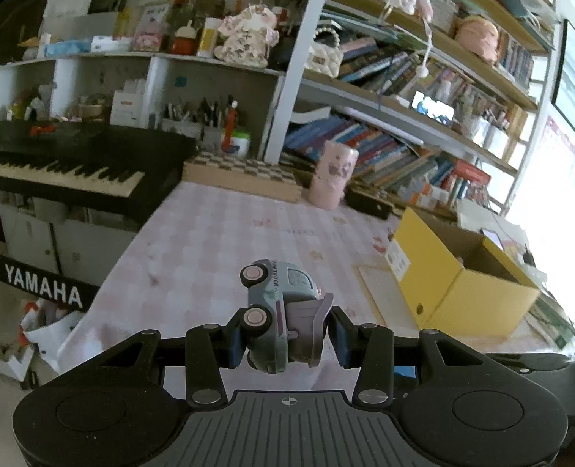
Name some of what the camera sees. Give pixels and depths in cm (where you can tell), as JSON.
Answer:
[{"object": "toy truck", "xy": [280, 305], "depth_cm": 12.2}, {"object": "keyboard stand", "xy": [43, 290]}]

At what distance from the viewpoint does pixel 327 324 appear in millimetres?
128

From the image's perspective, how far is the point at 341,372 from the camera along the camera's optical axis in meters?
0.299

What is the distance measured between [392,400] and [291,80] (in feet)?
2.477

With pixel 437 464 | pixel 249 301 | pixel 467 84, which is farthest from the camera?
pixel 467 84

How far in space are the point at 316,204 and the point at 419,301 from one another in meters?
0.380

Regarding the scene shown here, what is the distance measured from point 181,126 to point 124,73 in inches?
15.54

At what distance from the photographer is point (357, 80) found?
30.83 inches

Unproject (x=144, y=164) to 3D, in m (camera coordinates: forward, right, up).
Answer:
(0.572, -0.322, 0.158)

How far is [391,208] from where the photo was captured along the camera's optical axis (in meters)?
0.746

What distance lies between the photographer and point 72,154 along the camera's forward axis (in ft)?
1.769

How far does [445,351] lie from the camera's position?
0.077m

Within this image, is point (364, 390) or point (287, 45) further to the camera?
point (287, 45)

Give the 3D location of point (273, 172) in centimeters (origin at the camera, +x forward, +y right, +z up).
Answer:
(70.4, -3.5, 15.5)

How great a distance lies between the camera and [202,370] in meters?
0.069

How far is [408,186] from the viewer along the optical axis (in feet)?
2.989

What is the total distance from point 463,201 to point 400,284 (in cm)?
58.3

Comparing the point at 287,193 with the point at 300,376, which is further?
the point at 287,193
